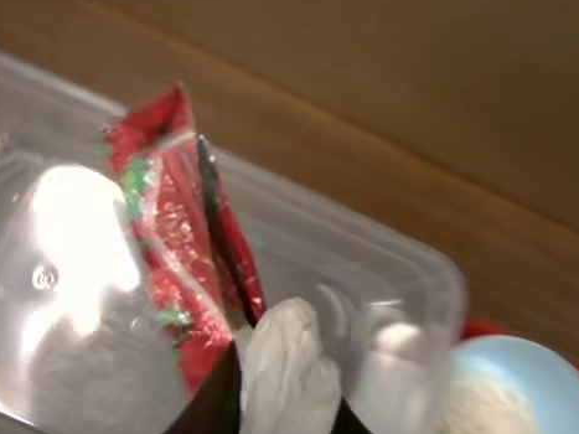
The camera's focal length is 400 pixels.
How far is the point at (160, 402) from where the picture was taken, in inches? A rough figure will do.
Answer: 9 inches.
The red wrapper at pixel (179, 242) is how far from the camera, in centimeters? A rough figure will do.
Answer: 9 centimeters.
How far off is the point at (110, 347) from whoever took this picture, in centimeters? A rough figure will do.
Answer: 25 centimeters.
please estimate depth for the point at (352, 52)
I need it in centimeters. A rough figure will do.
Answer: 26 centimeters.
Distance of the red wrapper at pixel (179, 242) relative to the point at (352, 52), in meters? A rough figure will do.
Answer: 0.21 meters.
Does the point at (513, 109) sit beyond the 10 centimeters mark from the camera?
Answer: Yes.
